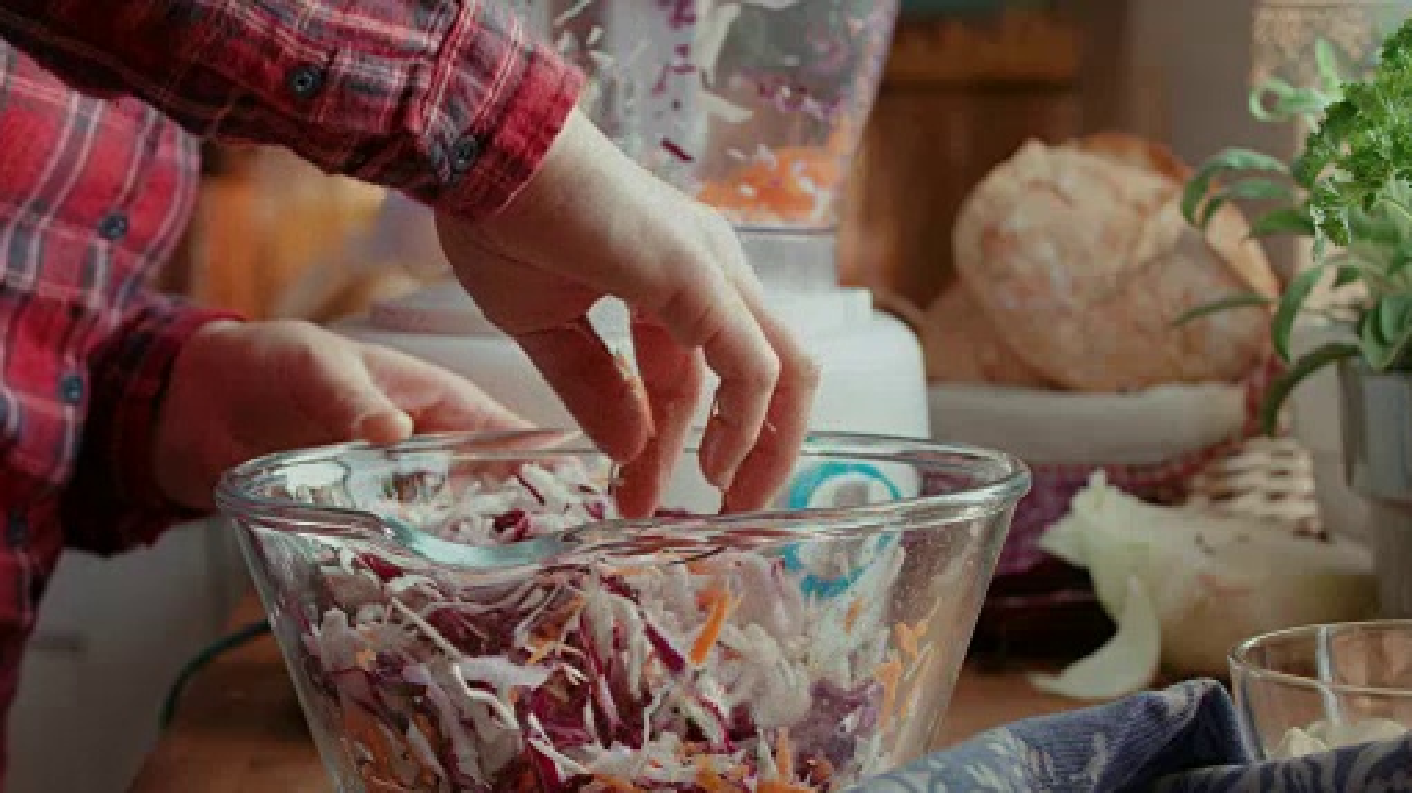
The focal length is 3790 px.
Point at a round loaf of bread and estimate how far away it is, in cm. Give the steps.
Location: (1109, 269)
Edge pixels: (965, 203), (1266, 341)
Size in pixels = sqrt((1266 - 965)^2 + (341 - 203)^2) = 331 px
Actual size ≈ 14.8 cm
Distance = focal length * actual size / size in pixels = 3790 * 14.8 / 331 = 169.5 cm
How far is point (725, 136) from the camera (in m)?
1.53
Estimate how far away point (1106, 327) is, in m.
1.67
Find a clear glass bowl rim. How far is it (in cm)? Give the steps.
Location: (659, 529)
Edge pixels: (216, 490), (1029, 490)
Size in pixels = 1029 - 216 = 813 px
Actual size ≈ 26.0 cm
Distance = focal length * actual size / size in pixels = 3790 * 26.0 / 813 = 121.2 cm
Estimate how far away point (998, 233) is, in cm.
170.7
